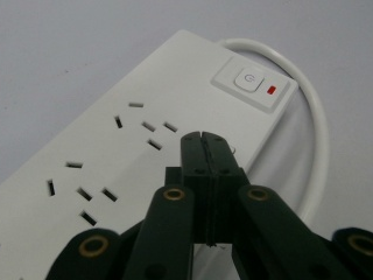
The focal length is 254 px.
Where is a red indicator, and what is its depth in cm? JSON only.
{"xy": [272, 90], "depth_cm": 13.9}
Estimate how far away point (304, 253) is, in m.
0.05
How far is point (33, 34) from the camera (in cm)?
20.4
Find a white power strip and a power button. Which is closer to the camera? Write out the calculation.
White power strip: at (119, 158), depth ≈ 11.9 cm
Power button: at (248, 79), depth ≈ 14.2 cm
Comparison: 11.9 < 14.2
Answer: white power strip
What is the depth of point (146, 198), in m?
0.11
